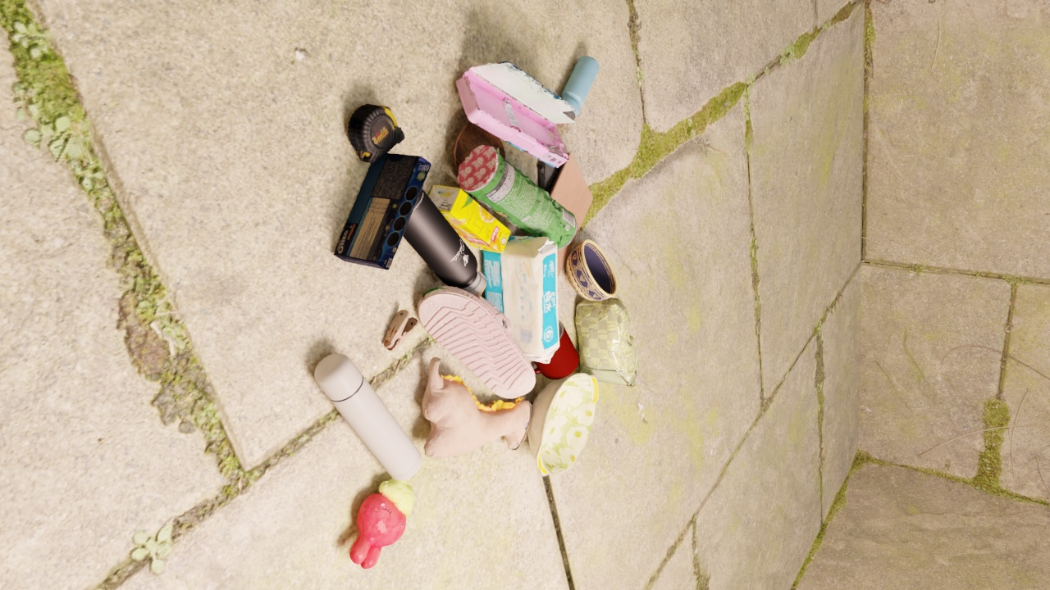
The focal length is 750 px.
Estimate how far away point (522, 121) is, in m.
1.083
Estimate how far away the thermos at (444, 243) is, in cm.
106.1
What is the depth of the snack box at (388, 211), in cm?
95.2
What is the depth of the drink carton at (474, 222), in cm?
109.9
